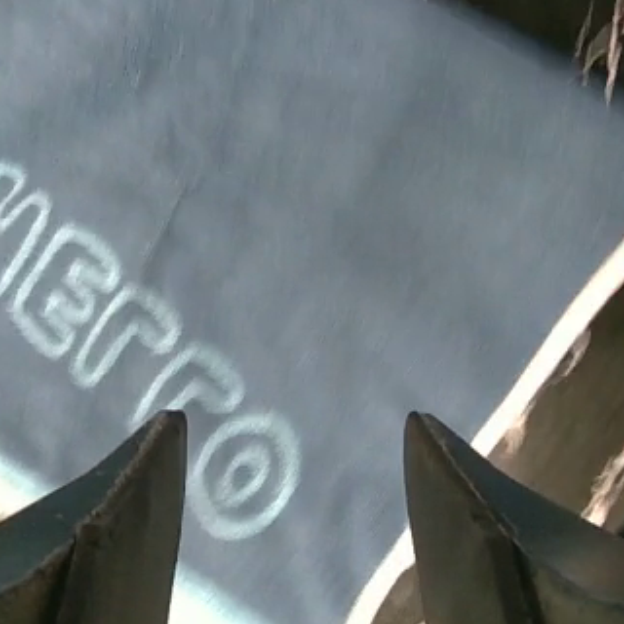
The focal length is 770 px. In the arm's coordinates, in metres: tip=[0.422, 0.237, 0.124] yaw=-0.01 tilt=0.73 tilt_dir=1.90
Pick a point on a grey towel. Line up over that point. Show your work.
Grey towel: pixel (236, 182)
Where the gripper would land: (393, 325)
Error right in the image: about -0.054 m
Error up in the image: about 0.047 m
Image right, in the arm's axes = (cos(yaw), sin(yaw)) = (cos(-0.01), sin(-0.01)) = (1.000, -0.010)
Image up, in the arm's axes = (-sin(yaw), cos(yaw)) = (0.010, 1.000)
Move = error right * image right + error up * image up = -0.054 * (1.000, -0.010) + 0.047 * (0.010, 1.000) = (-0.054, 0.048) m
Goal = tip + move = (0.422, 0.237) + (-0.054, 0.048) = (0.368, 0.285) m
Distance to move = sqrt((-0.054)^2 + 0.048^2) = 0.072 m
Lined up before moving (within 0.02 m)? 0.072 >= 0.02, so no
